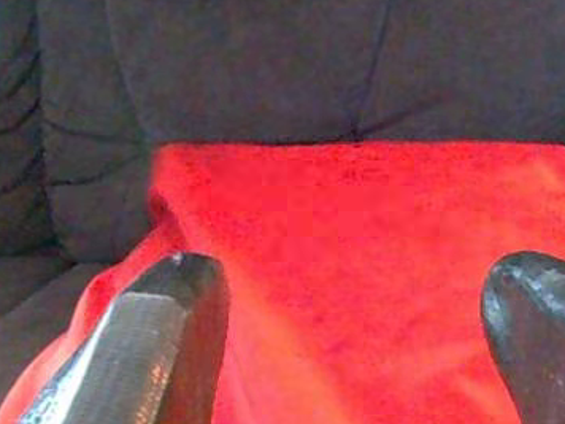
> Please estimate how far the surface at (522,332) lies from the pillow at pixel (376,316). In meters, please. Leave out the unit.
0.259
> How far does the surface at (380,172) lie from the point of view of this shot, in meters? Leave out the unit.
0.472
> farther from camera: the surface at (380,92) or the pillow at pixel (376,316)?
surface at (380,92)
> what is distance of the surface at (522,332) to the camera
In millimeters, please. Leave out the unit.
89
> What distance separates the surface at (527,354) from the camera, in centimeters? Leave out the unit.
8.7
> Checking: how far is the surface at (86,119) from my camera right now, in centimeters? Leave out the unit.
71.0
